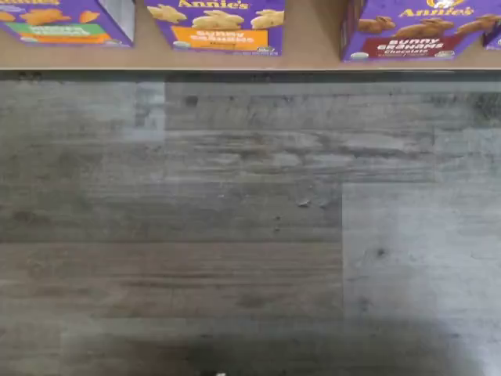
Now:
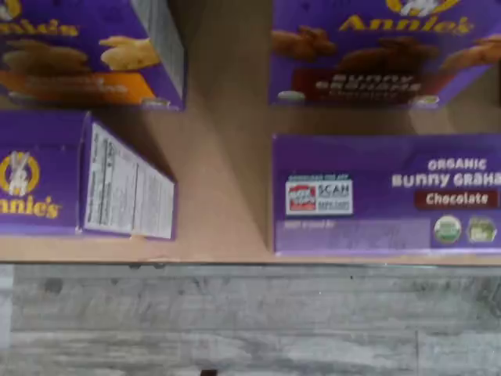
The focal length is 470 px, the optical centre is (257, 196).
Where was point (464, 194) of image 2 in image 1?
out of view
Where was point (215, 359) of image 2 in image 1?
[299, 147]
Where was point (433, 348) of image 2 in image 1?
[444, 139]
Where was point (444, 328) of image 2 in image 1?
[451, 126]
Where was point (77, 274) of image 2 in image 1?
[206, 93]
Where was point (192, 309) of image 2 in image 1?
[283, 116]
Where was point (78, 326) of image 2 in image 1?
[209, 127]
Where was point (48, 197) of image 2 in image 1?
out of view
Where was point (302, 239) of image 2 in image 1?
out of view
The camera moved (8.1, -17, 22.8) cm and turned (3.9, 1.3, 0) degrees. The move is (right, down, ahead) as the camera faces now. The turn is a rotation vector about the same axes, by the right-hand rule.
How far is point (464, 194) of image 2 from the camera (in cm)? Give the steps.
Same point in image 1: out of view, so can't triangulate
Depth by eye ≈ 17.4 cm
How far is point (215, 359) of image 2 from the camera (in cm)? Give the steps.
Same point in image 1: (299, 147)
Lens distortion: small
With the camera's turn undone = (299, 147) rotated by (-3.9, -1.3, 0) degrees = (288, 179)
Disparity in y = 179 − 359 = -180 px
Pixels from centre = 179 − 196 = -17 px
Depth = (focal length × move down − pixels from centre × move ahead) / disparity = (470 × (-17) − (-17) × 22.8) / (-180) = (-7990 − (-387.6)) / (-180) = -7602.4 / (-180) = 42.2 cm
